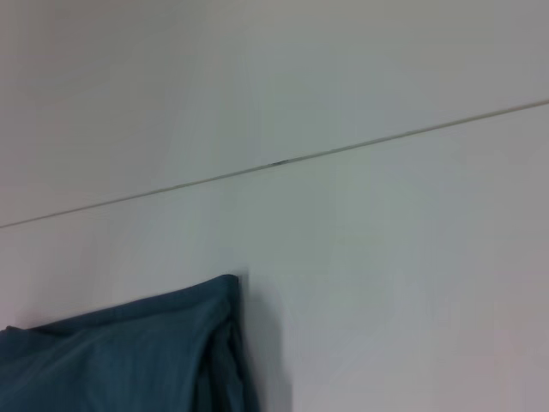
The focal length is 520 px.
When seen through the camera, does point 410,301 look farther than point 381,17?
No

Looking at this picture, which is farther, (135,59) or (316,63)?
(135,59)

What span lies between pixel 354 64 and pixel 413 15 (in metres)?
0.064

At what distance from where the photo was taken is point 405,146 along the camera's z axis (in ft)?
1.324

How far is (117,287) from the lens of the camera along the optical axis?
1.610 feet

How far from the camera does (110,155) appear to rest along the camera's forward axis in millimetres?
584

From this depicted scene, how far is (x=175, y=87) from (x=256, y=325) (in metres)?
0.303

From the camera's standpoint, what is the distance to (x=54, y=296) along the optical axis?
52.7 cm

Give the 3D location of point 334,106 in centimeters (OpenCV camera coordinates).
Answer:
(4.8, -8.8, 45.5)

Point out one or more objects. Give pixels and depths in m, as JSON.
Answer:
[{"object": "blue shirt", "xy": [146, 351], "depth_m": 0.377}]

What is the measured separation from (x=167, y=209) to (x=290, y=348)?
0.647 feet

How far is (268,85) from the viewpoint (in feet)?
1.664

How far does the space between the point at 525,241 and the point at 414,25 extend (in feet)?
0.712

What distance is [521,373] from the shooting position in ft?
0.992

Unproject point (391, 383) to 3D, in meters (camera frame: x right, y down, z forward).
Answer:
(0.071, 0.112, 0.334)

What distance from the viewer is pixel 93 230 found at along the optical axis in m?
0.545

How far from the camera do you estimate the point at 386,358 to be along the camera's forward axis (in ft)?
1.124

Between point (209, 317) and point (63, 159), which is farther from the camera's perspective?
point (63, 159)
